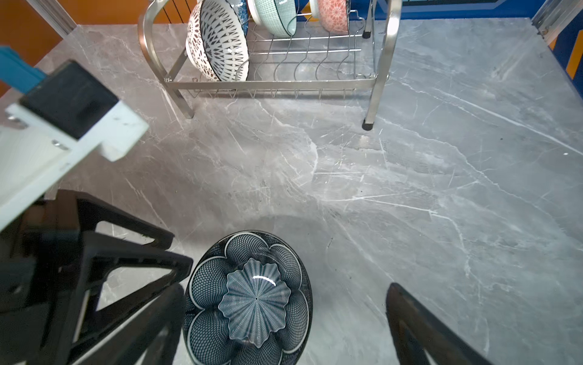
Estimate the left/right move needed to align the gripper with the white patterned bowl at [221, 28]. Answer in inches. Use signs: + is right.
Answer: -4.1
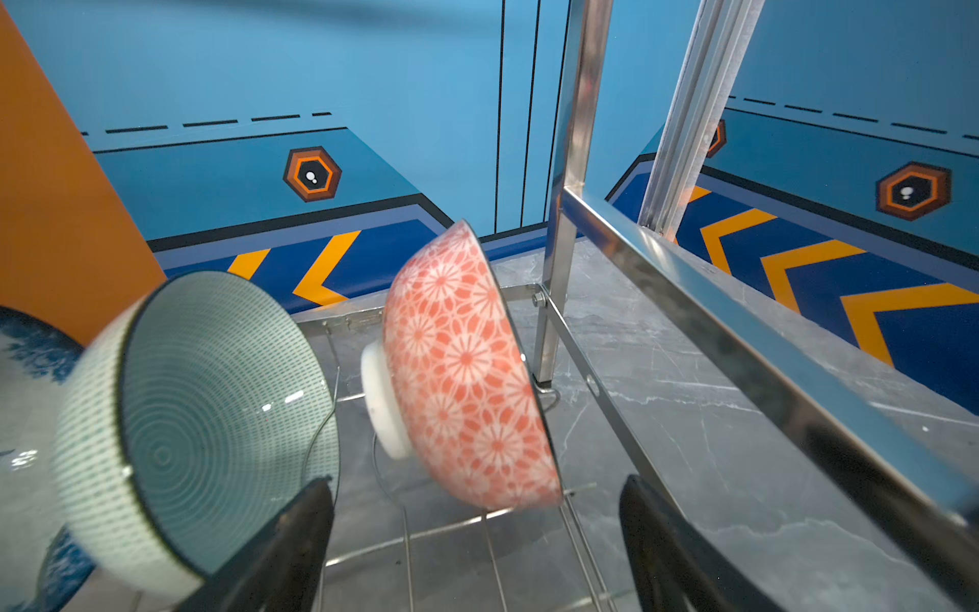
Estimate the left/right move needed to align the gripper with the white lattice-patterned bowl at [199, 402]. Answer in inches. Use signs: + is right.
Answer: -4.8
